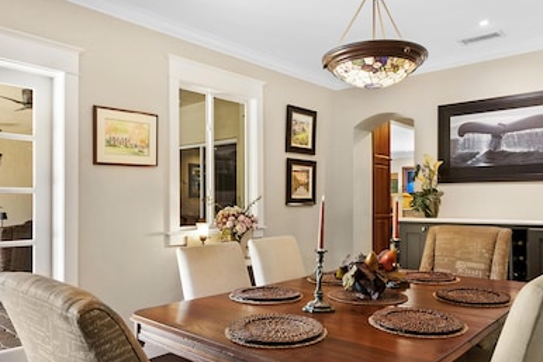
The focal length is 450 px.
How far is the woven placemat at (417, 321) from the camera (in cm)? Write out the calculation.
Endpoints: (369, 317), (466, 327)
Physical size ≈ 33.3 cm
Size in the image = √((466 - 369)² + (327 - 317)²) = 98 px
Depth = focal length · physical size / size in the image = 450 · 33.3 / 98 = 152.9 cm
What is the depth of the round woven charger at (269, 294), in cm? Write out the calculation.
Endpoints: (229, 296), (301, 293)
Physical size ≈ 32.2 cm
Size in the image = √((301 - 229)² + (296 - 293)²) = 72 px
Depth = focal length · physical size / size in the image = 450 · 32.2 / 72 = 201.3 cm
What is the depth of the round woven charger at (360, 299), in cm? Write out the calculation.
Endpoints: (327, 296), (408, 298)
Physical size ≈ 35.5 cm
Size in the image = √((408 - 327)² + (298 - 296)²) = 81 px
Depth = focal length · physical size / size in the image = 450 · 35.5 / 81 = 197.2 cm
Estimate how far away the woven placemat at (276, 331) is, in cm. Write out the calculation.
Endpoints: (225, 331), (326, 331)
Physical size ≈ 32.6 cm
Size in the image = 326 - 225 = 101 px
Depth = focal length · physical size / size in the image = 450 · 32.6 / 101 = 145.2 cm
